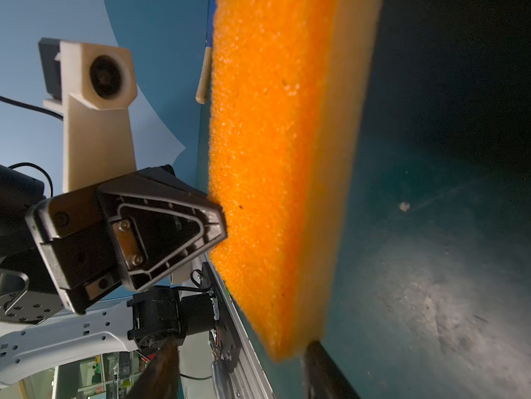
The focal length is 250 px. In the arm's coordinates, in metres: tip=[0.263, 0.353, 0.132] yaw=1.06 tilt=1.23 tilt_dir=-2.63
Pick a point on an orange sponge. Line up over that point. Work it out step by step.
Orange sponge: at (290, 48)
Spot straight below the gripper: (428, 302)
Error right in the picture ≈ 0.036 m, ignoring height (the point only appears left of the landing spot because of the viewpoint)
Error up in the picture ≈ 0.088 m
Picture right, in the arm's axes = (cos(yaw), sin(yaw)) = (cos(1.06), sin(1.06)) = (0.489, 0.872)
Picture up, in the arm's axes = (-sin(yaw), cos(yaw)) = (-0.872, 0.489)
Move = error right · picture right + error up · picture up = 0.036 · (0.489, 0.872) + 0.088 · (-0.872, 0.489) = (-0.059, 0.074) m
New position = tip + move = (0.263, 0.353) + (-0.059, 0.074) = (0.204, 0.427) m
Distance to move = √((-0.059)² + 0.074²) = 0.095 m
Lined up before moving (within 0.02 m)? 0.095 ≥ 0.02, so no
